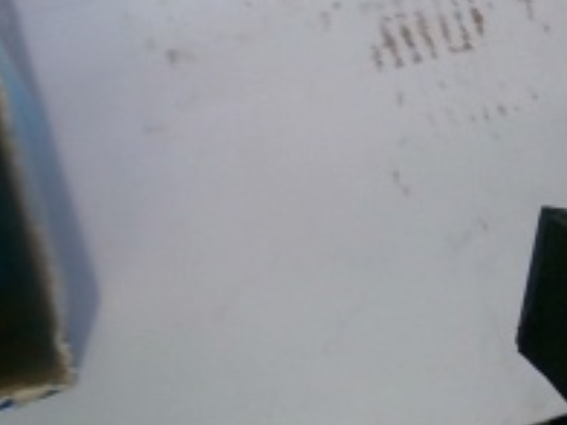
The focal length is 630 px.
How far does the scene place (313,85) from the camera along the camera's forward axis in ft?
1.177

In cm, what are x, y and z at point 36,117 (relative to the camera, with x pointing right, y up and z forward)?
(-13.2, 5.1, 31.8)

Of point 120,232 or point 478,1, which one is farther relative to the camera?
point 478,1

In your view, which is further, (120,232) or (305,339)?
(305,339)

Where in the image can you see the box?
[18,172]

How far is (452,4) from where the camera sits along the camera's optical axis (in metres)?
0.381

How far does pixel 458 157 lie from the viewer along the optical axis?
38.5cm

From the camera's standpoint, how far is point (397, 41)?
37.2 centimetres

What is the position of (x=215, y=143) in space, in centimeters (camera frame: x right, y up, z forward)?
(-3.8, 3.8, 34.5)

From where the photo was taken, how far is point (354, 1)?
1.194ft

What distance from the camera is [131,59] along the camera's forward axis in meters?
0.331

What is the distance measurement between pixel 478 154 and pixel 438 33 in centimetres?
7.5

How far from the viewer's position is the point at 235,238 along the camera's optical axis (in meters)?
0.350

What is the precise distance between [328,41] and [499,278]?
0.171 metres

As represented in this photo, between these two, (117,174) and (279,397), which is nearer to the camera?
(117,174)

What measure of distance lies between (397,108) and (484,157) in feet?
0.199

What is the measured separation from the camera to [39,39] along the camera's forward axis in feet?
1.041

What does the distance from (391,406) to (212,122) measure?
7.54 inches
